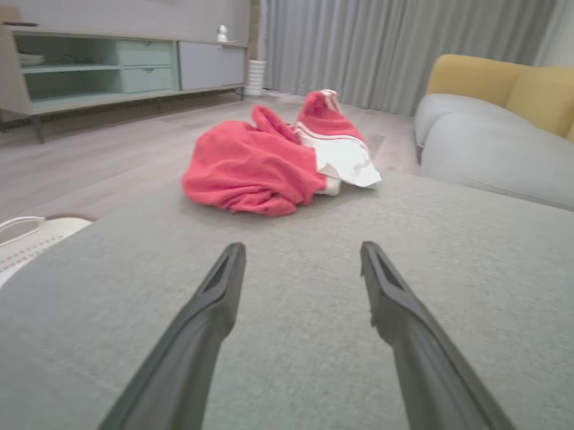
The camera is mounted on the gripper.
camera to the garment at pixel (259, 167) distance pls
0.299 m
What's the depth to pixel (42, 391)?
0.173 m
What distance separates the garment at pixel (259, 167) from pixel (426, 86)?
3.673 m
